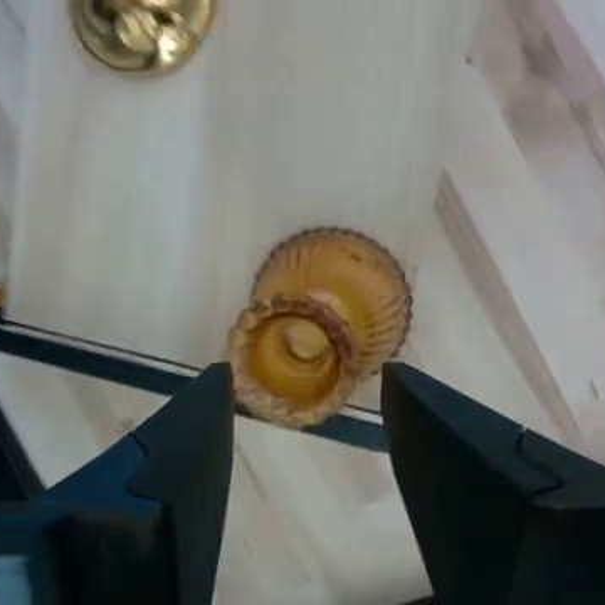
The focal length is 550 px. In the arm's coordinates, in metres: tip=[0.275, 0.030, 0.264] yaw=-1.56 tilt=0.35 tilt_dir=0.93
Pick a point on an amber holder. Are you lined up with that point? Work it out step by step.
Amber holder: at (313, 328)
Where the gripper would land: (354, 341)
Gap right in the image ≈ -0.012 m
Gap up in the image ≈ 0.003 m
Image right, in the arm's axes = (cos(yaw), sin(yaw)) = (cos(-1.56), sin(-1.56)) = (0.011, -1.000)
Image up, in the arm's axes = (-sin(yaw), cos(yaw)) = (1.000, 0.011)
Move = gap right × image right + gap up × image up = -0.012 × (0.011, -1.000) + 0.003 × (1.000, 0.011) = (0.003, 0.012) m
New position = tip + move = (0.275, 0.030) + (0.003, 0.012) = (0.278, 0.042) m
Length of the move = √(0.003² + 0.012²) = 0.012 m
Lined up (within 0.02 m)? 0.012 < 0.02, so yes
